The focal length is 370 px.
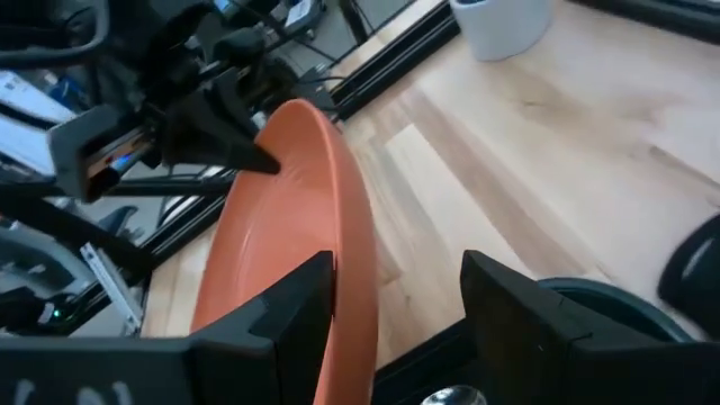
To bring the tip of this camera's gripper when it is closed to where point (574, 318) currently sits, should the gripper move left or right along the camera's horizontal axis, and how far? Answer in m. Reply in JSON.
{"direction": "right", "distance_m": 0.027}

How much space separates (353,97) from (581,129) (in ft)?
1.054

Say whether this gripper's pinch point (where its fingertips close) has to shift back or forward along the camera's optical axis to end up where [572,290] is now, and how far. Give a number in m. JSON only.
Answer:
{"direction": "forward", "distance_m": 0.128}

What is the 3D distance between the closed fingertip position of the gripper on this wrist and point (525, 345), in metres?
0.045

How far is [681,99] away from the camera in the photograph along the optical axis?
11.32 inches

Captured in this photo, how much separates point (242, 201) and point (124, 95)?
0.353 feet

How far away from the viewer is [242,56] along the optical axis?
321mm

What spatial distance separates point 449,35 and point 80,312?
2.596 feet

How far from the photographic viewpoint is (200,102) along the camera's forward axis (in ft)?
0.806

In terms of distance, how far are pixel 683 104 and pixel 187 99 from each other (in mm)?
371

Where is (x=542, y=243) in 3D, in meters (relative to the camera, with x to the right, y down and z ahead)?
(0.139, 0.029, 0.285)

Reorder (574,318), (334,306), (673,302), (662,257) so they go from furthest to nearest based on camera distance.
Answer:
(662,257)
(673,302)
(334,306)
(574,318)

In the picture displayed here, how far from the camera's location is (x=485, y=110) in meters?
0.403

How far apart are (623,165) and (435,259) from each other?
0.546 feet

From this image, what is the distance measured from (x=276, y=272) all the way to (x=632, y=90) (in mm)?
333

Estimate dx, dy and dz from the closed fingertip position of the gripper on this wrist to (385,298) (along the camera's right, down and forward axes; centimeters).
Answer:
(0.8, 6.7, 22.9)

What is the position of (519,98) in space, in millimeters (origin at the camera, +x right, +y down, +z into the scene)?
(163, -113, 384)

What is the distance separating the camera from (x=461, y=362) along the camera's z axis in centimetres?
26.4

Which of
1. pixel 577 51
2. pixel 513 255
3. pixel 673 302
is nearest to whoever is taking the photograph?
pixel 673 302

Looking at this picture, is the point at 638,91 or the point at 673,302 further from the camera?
the point at 638,91

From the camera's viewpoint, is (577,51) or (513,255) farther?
(577,51)

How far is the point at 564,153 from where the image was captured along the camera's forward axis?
1.044ft

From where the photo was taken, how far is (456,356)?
263 mm

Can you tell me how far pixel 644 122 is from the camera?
11.59 inches

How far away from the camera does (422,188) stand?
389 millimetres

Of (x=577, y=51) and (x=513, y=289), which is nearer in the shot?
(x=513, y=289)

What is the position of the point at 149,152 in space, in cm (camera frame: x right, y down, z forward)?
(-14.4, -3.6, 24.2)
